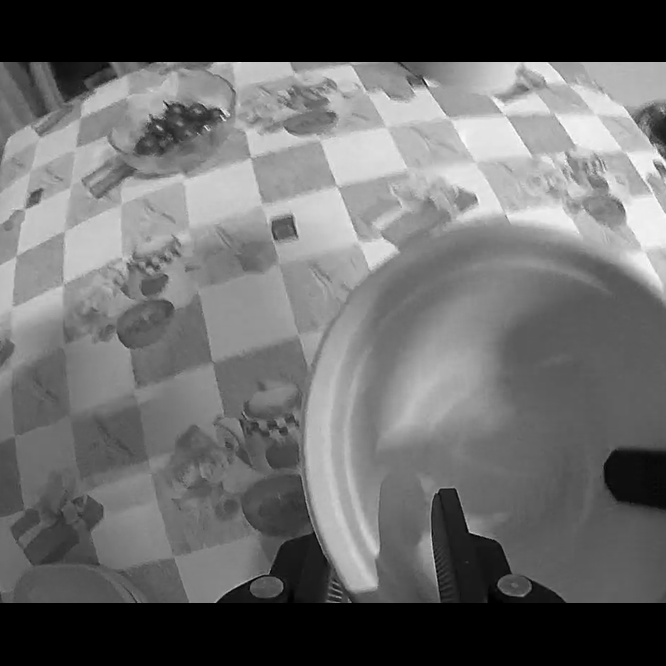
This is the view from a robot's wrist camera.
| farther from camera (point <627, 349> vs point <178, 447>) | point <178, 447> |
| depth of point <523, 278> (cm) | 13.5 |
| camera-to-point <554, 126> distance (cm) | 40.0 |
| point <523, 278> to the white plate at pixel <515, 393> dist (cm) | 4.2 |
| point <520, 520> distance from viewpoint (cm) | 13.3 |
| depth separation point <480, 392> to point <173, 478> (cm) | 13.7 |
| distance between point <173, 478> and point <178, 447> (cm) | 2.2 |
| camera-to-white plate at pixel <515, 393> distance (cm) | 14.6 |
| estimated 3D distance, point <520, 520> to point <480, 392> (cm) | 4.8 |
